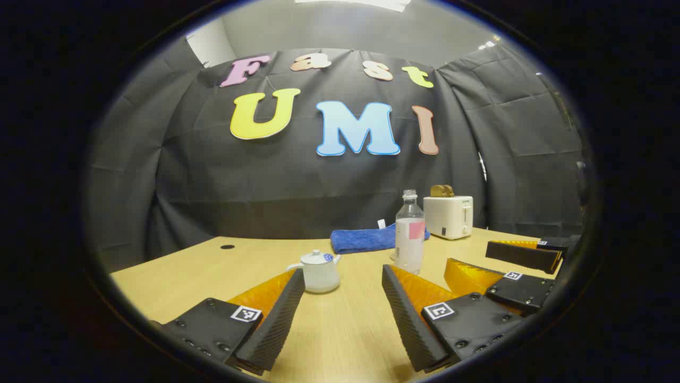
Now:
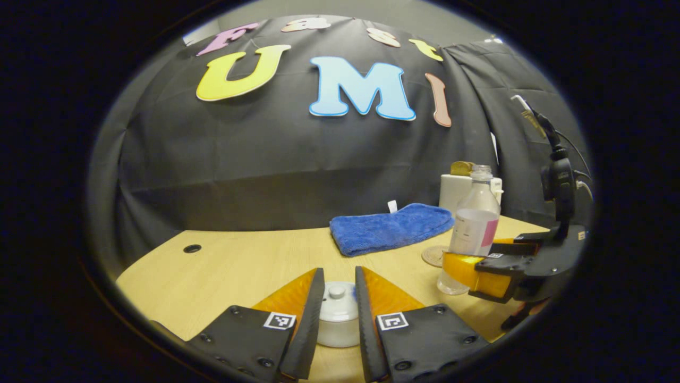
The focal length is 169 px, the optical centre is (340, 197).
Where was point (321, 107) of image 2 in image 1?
[325, 149]
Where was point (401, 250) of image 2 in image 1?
[377, 253]
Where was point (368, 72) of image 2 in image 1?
[361, 114]
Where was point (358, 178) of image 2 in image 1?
[354, 202]
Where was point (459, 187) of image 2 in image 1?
[438, 207]
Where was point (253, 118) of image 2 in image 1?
[276, 156]
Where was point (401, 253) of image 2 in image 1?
[377, 255]
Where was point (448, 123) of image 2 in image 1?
[434, 151]
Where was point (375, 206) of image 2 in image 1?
[368, 224]
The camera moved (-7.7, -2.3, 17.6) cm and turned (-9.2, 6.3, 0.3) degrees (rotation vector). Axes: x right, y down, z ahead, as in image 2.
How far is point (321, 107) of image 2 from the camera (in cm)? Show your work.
In image 1: (325, 149)
Lens distortion: too large to triangulate
Estimated depth: about 45.4 cm
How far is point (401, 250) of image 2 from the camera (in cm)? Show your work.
In image 1: (377, 253)
Lens distortion: too large to triangulate
Estimated depth: about 35.2 cm
